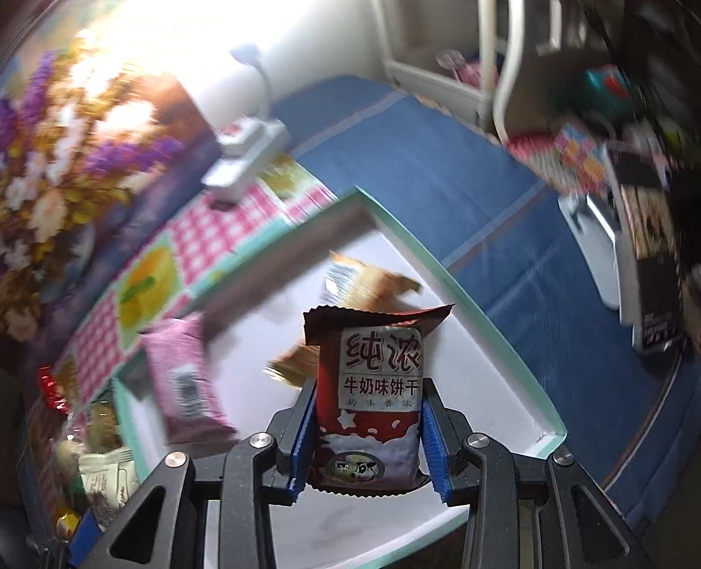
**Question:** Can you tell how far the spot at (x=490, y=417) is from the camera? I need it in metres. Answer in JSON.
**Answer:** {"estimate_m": 0.157}

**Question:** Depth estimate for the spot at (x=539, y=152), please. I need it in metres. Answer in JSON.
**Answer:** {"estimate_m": 0.255}

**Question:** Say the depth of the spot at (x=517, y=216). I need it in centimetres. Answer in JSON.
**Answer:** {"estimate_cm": 21.9}

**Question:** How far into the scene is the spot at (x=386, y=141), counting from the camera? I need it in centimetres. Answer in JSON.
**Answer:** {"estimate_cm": 29.4}

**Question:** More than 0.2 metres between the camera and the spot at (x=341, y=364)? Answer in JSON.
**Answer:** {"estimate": false}

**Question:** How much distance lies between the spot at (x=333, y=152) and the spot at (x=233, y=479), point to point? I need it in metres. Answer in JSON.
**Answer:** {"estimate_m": 0.316}

